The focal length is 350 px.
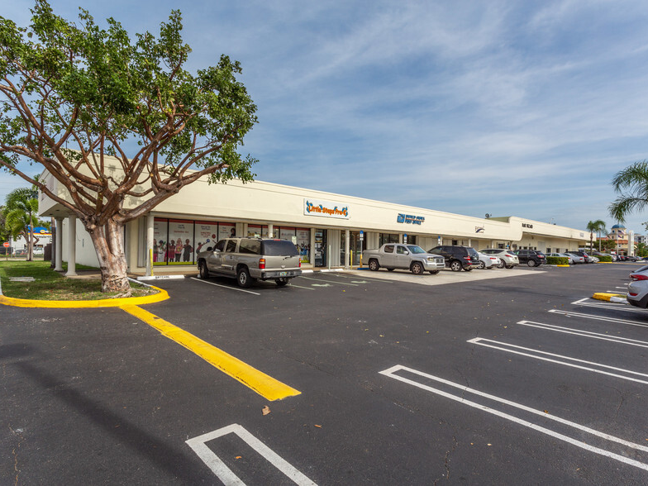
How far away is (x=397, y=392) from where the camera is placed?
4230mm

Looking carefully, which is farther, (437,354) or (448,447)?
(437,354)

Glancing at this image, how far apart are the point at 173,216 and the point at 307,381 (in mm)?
14516

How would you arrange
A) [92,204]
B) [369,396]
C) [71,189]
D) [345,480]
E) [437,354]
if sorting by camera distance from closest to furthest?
[345,480] < [369,396] < [437,354] < [71,189] < [92,204]

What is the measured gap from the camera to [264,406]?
150 inches

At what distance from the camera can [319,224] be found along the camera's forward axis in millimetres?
21926

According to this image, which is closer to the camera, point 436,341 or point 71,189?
point 436,341

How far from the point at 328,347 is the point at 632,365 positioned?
15.4 feet

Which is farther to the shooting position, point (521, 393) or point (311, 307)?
point (311, 307)

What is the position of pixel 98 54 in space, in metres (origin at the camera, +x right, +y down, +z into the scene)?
(-5.84, -4.88, 9.26)

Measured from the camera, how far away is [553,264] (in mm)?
41372

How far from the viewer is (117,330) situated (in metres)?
6.82

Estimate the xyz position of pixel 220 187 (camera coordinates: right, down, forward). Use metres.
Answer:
(-5.01, -2.69, 17.19)

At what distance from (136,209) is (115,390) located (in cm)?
854

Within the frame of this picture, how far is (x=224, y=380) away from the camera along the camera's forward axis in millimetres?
4500

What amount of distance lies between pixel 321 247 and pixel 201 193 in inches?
426

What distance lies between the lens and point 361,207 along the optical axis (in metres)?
25.0

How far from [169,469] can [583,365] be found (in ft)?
18.8

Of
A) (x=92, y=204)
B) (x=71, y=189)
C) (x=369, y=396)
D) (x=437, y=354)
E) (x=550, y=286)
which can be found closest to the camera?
(x=369, y=396)

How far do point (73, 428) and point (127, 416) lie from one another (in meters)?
0.44

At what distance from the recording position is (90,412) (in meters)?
3.61

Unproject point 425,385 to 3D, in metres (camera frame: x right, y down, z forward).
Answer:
(1.27, 1.79, 4.44)

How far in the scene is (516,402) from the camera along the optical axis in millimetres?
4006
